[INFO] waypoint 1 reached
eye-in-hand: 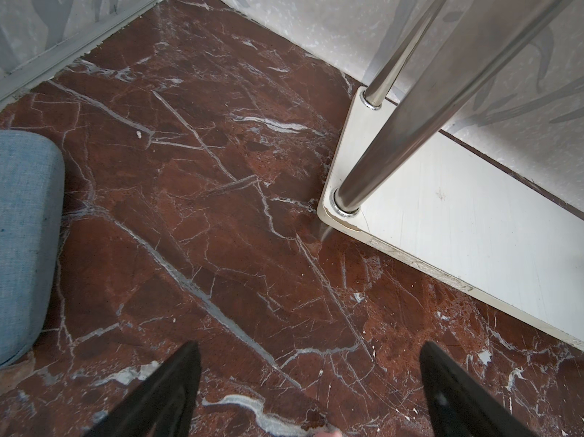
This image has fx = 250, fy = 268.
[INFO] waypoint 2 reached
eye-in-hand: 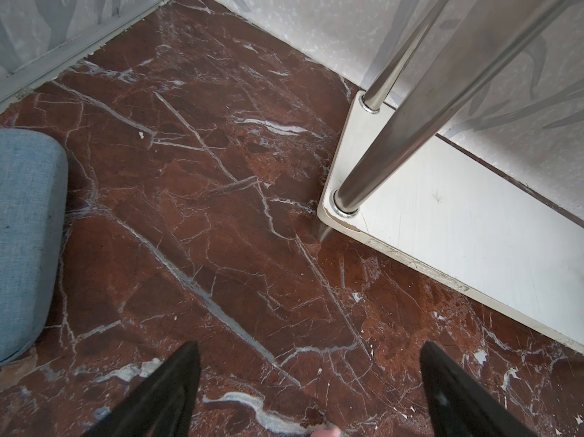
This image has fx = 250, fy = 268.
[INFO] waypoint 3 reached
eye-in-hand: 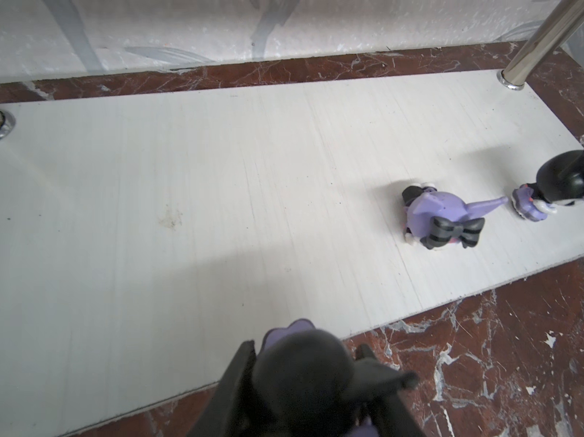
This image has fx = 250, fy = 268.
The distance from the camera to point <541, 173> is 6.0 in.
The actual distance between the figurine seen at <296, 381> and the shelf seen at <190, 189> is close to 5.4 in.
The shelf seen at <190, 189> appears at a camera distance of 6.7 in.
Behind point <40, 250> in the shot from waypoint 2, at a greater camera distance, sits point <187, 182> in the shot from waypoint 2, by 3.4 in.
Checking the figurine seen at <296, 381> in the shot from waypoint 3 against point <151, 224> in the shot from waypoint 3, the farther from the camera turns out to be point <151, 224> in the shot from waypoint 3.
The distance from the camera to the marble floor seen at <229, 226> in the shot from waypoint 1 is 10.0 in.
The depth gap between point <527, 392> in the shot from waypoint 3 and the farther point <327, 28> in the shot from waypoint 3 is 6.8 in.
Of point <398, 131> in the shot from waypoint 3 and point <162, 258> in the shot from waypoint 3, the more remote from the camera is point <398, 131> in the shot from waypoint 3.
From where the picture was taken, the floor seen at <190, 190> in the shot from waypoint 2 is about 10.4 in away.
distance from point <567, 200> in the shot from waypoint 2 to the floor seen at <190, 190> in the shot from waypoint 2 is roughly 31.0 in
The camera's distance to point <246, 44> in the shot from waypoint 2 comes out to 15.6 in.
